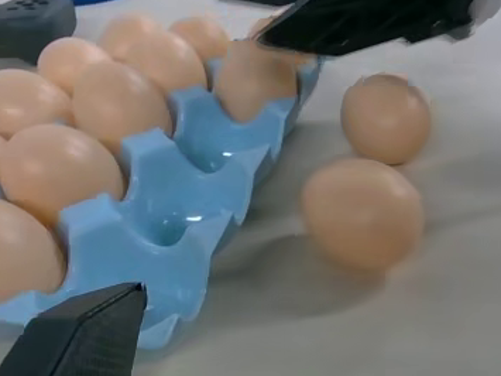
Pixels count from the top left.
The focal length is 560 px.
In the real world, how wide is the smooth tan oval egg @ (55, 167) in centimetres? 3.7 cm
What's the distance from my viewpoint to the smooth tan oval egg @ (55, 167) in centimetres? 19.1 cm
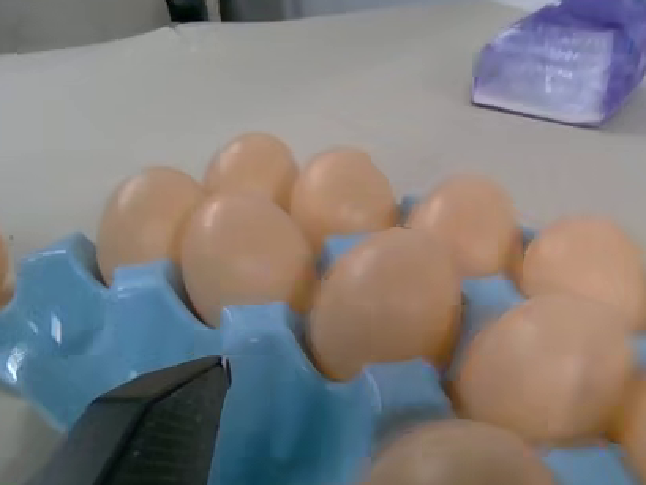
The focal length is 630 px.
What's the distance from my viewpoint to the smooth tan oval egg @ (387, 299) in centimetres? 16.2 cm
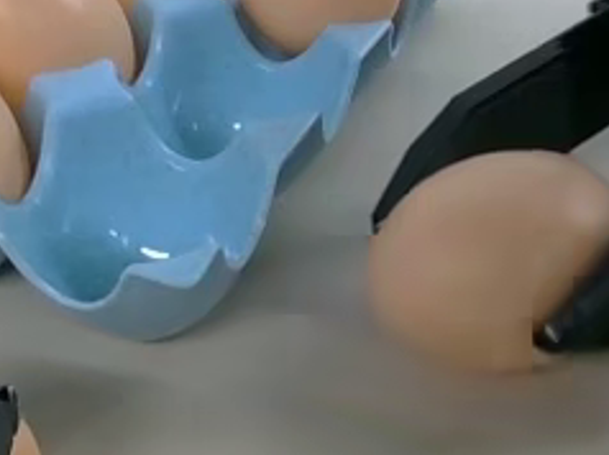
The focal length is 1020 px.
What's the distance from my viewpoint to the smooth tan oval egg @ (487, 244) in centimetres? 17.0 cm
